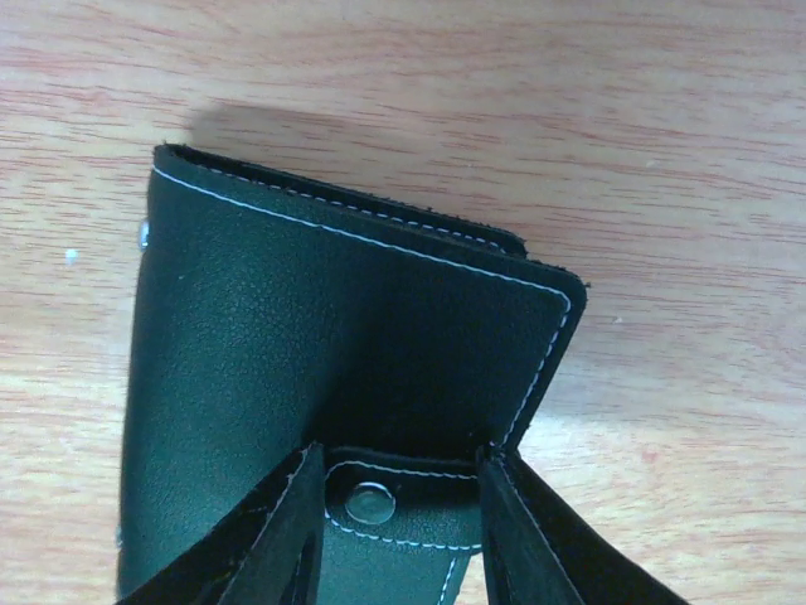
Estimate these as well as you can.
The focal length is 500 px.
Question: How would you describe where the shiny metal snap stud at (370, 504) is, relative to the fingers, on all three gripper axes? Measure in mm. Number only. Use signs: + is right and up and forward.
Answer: (-6, -4, -3)

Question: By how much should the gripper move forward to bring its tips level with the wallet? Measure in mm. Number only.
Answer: 5

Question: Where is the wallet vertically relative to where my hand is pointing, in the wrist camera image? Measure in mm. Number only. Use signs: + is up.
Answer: +24

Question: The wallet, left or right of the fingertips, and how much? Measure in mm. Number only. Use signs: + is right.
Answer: -10

